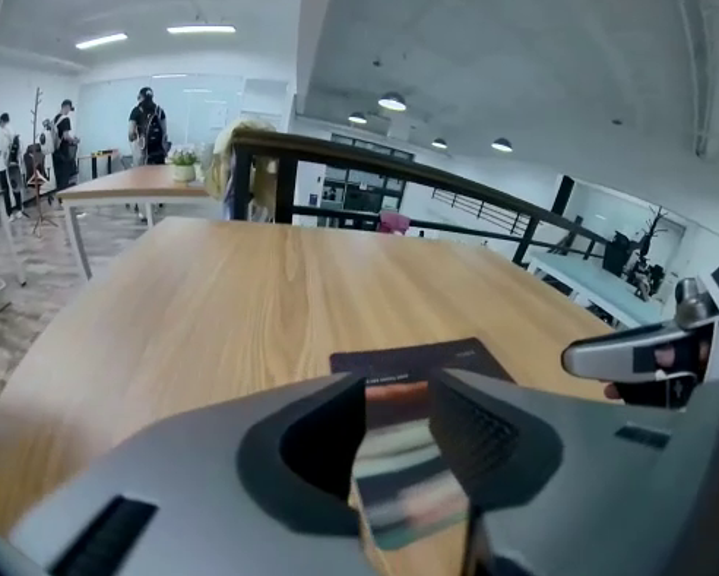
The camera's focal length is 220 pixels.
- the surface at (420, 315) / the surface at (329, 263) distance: 21.8 cm
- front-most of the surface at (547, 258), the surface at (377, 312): the surface at (377, 312)
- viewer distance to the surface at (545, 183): 394.0 cm
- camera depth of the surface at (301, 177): 629.1 cm
